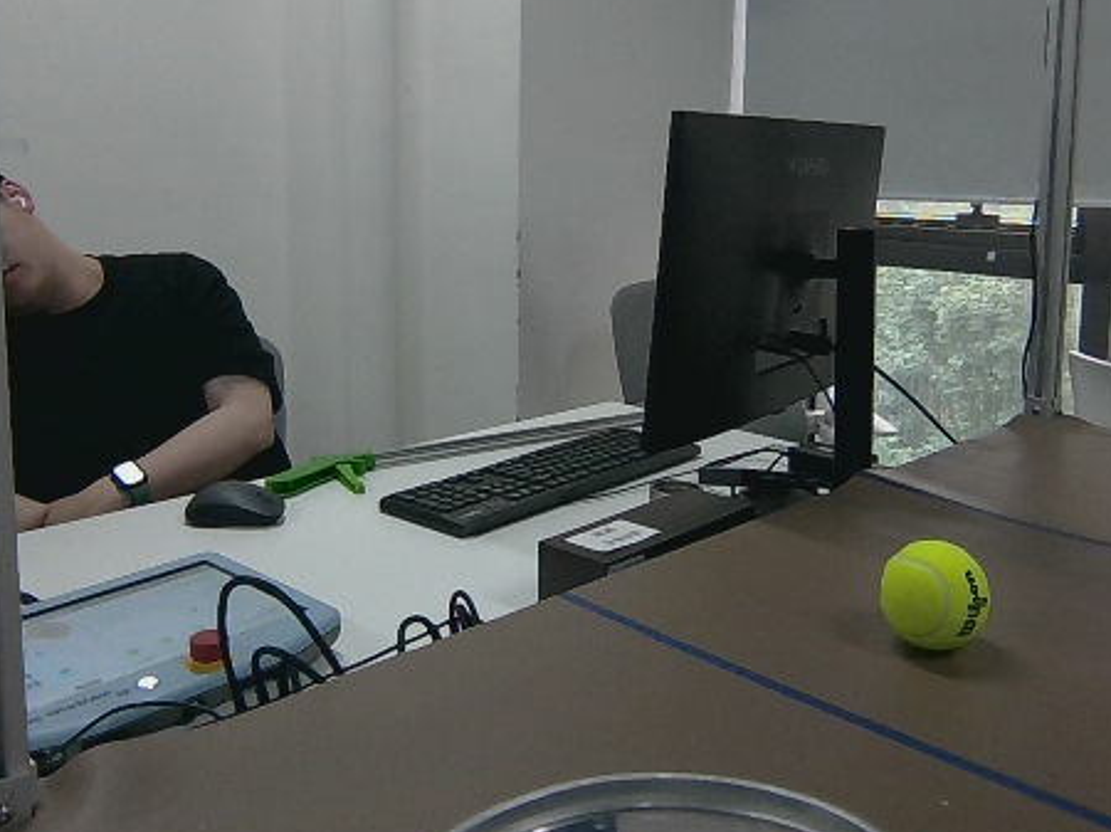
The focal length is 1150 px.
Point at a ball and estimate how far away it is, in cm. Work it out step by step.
Pixel: (932, 581)
Opposite edges: (880, 596), (988, 596)
Size in the image = 988 − 880 = 108 px
Real size ≈ 6.6 cm
Depth = focal length × real size / size in the image = 1150 × 6.6 / 108 = 70.3 cm
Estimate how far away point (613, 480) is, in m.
1.410
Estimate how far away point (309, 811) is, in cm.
54.8
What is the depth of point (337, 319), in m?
2.748
